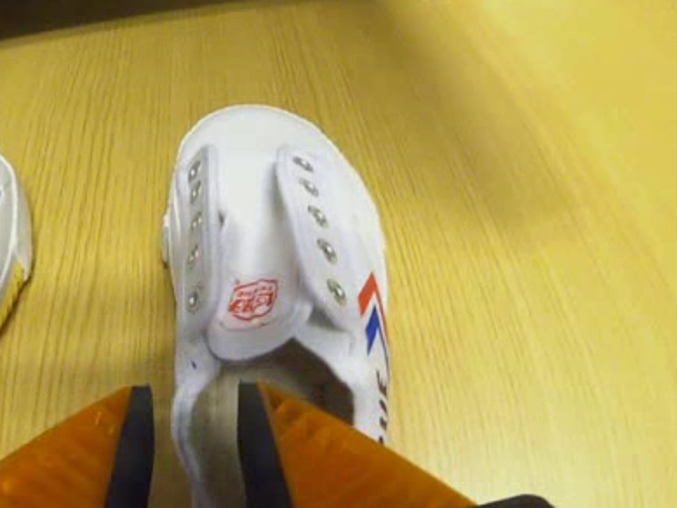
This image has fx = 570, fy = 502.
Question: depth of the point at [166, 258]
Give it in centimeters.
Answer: 24.3

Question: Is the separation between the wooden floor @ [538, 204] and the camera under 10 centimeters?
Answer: No.

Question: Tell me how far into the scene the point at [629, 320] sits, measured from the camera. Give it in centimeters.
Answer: 24.8

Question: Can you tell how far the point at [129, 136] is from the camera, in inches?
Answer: 11.6

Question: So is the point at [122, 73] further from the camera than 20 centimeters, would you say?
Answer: Yes.

